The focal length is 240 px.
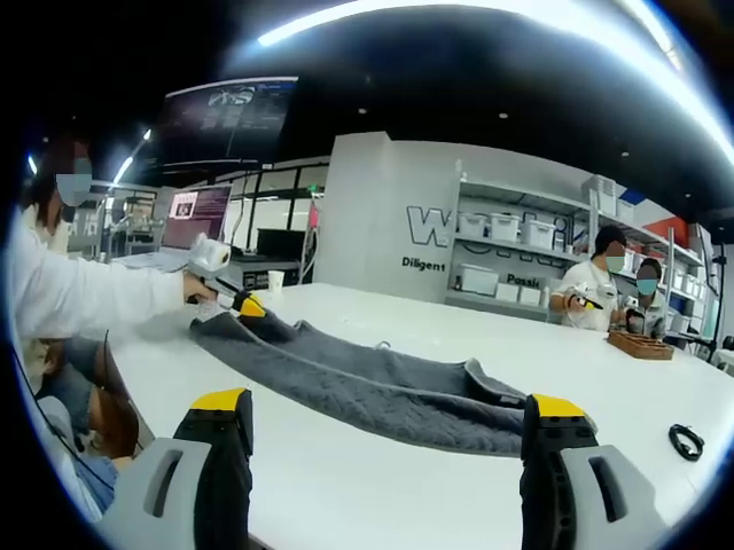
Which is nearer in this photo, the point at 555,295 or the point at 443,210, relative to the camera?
the point at 555,295

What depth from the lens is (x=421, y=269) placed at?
2.924 m

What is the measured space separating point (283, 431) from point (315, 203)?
10.807 feet

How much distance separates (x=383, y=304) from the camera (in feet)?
3.406

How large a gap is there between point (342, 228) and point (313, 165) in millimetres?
1632

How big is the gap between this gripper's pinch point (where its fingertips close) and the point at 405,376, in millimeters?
278

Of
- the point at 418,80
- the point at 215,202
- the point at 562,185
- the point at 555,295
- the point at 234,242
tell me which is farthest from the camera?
the point at 234,242

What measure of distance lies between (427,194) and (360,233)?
968mm

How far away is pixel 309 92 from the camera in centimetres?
207.1

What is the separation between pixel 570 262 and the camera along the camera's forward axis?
91.00 inches

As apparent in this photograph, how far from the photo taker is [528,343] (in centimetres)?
67.8

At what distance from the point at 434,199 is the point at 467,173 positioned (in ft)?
1.844

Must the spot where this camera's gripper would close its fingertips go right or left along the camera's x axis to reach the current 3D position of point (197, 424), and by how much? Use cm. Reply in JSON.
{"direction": "left", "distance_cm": 8.2}

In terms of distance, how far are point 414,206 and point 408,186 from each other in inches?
11.33

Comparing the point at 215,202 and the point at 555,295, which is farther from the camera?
the point at 555,295

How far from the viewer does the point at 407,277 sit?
117.39 inches

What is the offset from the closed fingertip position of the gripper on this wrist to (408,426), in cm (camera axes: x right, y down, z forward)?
(2.3, 11.4, 12.9)

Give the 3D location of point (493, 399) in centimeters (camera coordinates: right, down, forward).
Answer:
(16.3, 16.2, 29.6)

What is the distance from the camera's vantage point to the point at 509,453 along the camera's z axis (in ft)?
0.678

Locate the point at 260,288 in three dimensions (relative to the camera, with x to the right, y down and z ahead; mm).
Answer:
(-1339, 18, 2499)

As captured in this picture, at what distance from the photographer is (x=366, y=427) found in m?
0.258

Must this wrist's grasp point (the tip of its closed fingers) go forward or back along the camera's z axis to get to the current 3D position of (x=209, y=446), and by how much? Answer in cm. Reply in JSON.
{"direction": "back", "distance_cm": 7.4}

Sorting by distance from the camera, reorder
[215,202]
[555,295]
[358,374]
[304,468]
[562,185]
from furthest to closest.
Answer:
[562,185], [555,295], [215,202], [358,374], [304,468]

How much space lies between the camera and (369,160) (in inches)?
112.32

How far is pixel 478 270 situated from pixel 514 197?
3.074 ft

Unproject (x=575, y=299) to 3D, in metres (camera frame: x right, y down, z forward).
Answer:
(1.078, 0.072, 1.029)
